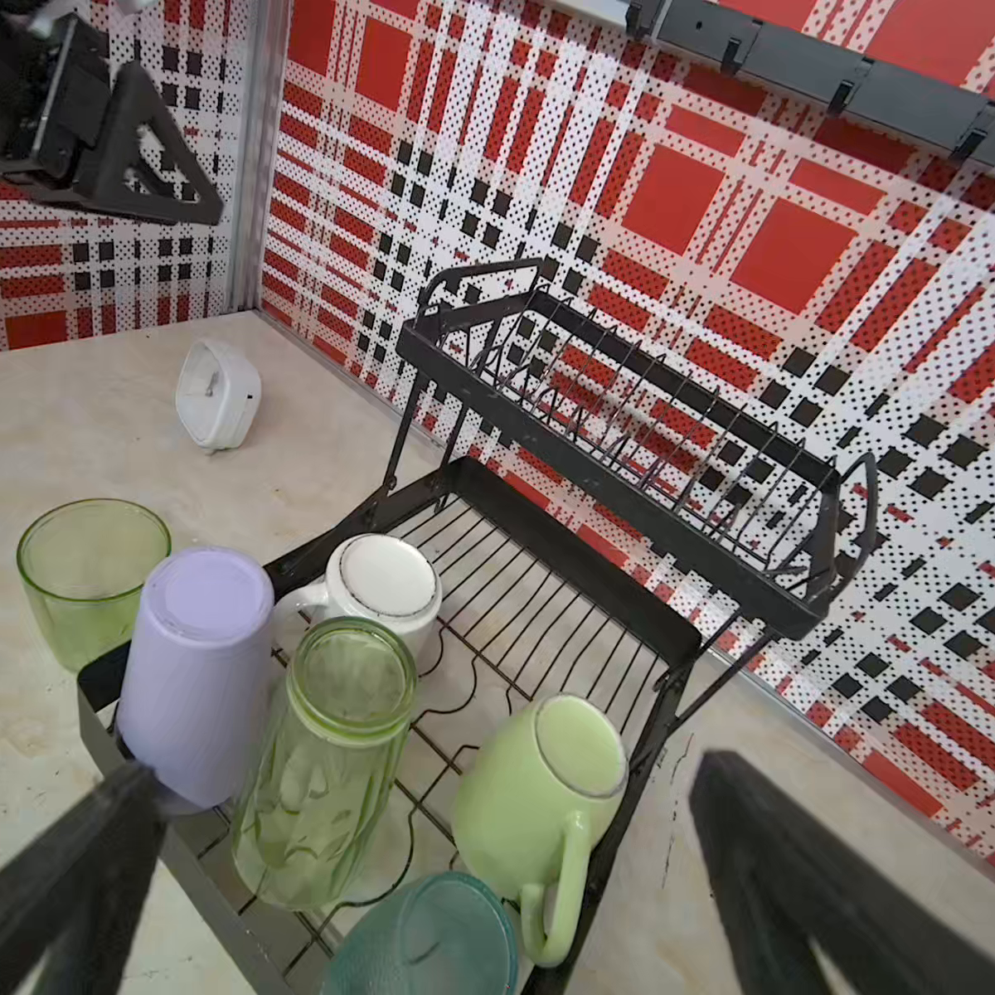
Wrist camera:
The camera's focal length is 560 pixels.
lateral delta fingertips to the pale green mug
6.2 cm to the right
Project the fingertip-to-lavender tumbler vector onto the approach axis: how long is it?
14.2 cm
Forward gap along the approach axis between gripper tips and the pale green mug?
13.2 cm
how much do we shift the wrist sideways to center the fingers on the lavender tumbler
11.4 cm to the left
